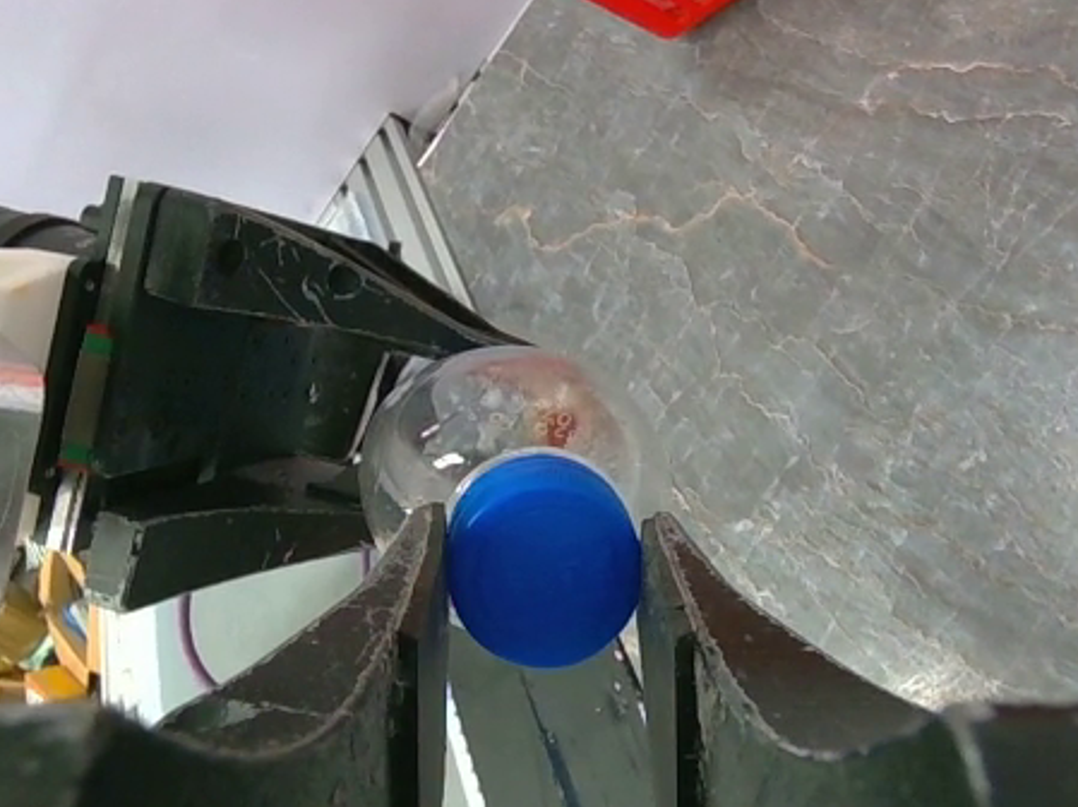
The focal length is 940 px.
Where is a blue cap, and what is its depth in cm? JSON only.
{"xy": [543, 534], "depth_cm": 14.1}
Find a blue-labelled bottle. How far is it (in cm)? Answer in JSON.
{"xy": [543, 462], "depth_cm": 14.7}
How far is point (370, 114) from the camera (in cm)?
75.2
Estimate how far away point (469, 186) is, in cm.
64.7
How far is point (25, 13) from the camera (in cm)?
62.3
